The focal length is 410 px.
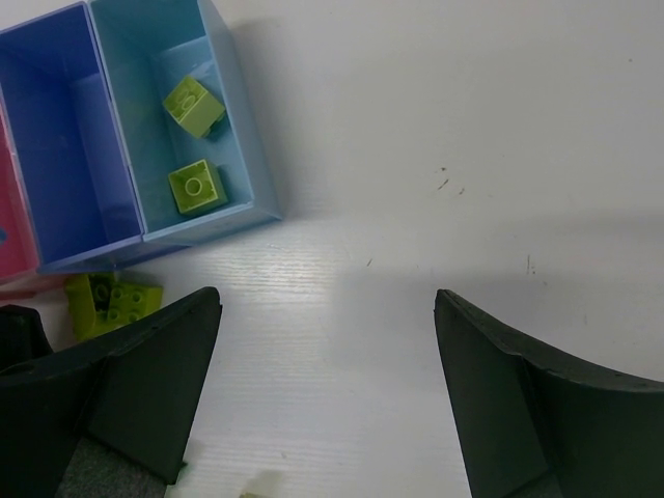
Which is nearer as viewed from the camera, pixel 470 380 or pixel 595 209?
pixel 470 380

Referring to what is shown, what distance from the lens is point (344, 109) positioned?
318 millimetres

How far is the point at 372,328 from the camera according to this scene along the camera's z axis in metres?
0.307

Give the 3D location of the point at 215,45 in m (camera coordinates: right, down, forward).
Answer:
(-0.082, -0.131, 0.262)

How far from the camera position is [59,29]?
281 millimetres

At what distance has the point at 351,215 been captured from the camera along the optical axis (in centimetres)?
31.3

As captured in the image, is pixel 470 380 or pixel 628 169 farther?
pixel 628 169

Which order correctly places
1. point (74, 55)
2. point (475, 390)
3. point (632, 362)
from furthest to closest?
point (74, 55) > point (632, 362) > point (475, 390)

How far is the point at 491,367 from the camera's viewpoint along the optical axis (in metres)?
0.093

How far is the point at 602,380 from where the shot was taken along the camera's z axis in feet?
0.221

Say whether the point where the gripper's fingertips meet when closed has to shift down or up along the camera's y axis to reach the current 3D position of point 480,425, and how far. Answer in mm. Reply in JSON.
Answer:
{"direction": "down", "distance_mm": 25}

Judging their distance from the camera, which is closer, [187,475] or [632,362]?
[632,362]

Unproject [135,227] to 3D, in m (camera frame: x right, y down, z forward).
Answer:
(-0.167, -0.015, 0.329)

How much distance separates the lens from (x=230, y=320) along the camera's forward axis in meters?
0.318

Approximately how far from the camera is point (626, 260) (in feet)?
0.956

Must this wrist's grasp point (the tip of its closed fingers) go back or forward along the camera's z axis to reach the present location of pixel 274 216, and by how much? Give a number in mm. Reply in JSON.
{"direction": "forward", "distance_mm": 144}

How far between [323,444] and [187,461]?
4.28 inches

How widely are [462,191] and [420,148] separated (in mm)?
45

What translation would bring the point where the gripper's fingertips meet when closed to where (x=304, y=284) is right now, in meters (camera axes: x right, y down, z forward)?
(-0.022, 0.011, 0.165)

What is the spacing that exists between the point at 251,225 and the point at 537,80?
0.243 m

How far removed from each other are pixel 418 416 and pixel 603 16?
32.9 centimetres

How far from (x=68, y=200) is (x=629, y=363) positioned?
0.425m

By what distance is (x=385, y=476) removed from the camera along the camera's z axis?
0.300 m

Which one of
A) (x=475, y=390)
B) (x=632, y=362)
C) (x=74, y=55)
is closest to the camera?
(x=475, y=390)

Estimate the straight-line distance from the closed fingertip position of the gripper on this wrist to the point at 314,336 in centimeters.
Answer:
17.0

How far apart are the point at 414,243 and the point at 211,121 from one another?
17.7cm

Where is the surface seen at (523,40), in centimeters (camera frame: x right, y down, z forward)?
(13.9, -15.6, 30.7)
